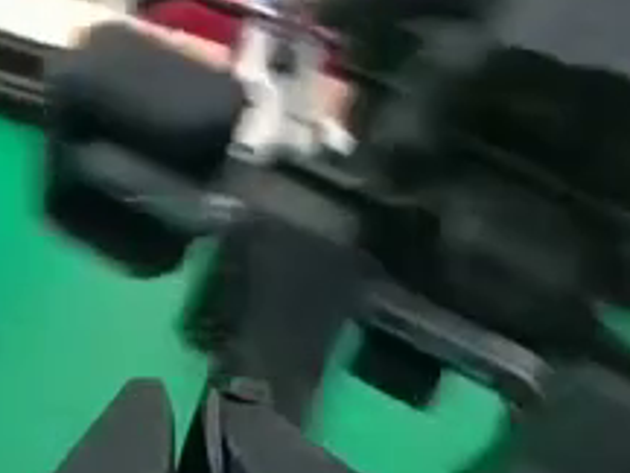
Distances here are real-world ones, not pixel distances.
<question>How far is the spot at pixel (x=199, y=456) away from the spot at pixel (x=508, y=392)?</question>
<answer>12.6 cm</answer>
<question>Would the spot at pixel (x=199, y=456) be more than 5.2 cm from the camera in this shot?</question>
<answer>yes</answer>
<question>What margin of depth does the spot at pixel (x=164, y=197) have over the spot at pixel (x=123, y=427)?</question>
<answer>11.4 cm</answer>
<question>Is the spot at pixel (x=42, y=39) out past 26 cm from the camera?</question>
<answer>yes</answer>
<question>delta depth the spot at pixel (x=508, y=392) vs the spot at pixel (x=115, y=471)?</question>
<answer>12.9 cm</answer>
